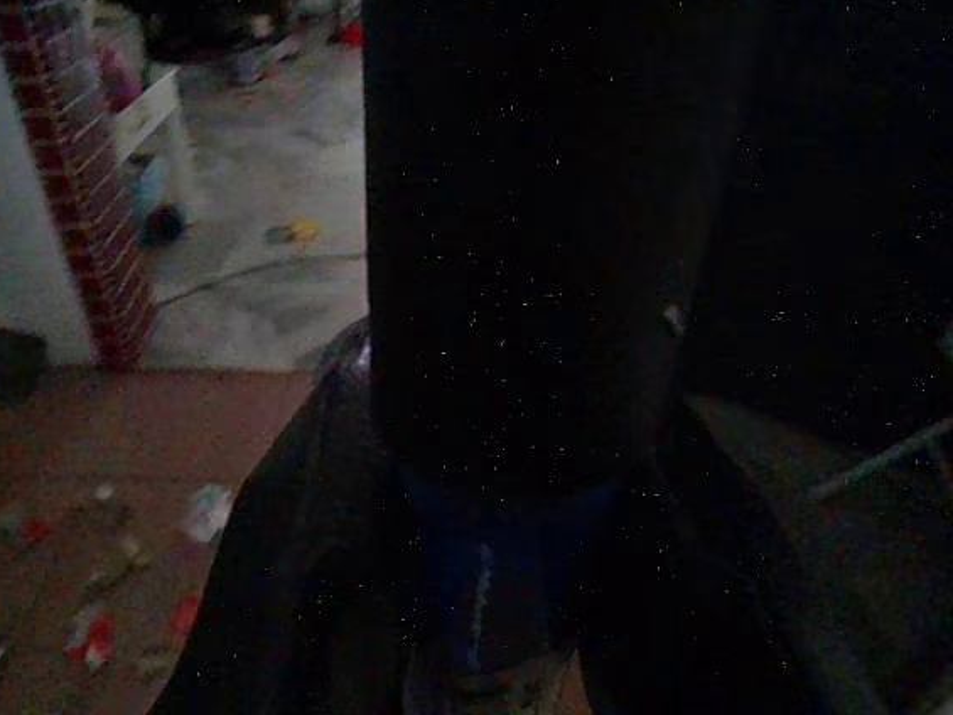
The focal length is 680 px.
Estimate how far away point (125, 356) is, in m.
1.306
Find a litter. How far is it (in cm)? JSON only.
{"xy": [213, 503], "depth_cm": 104.5}
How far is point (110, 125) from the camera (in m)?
1.215
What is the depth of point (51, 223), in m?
1.171
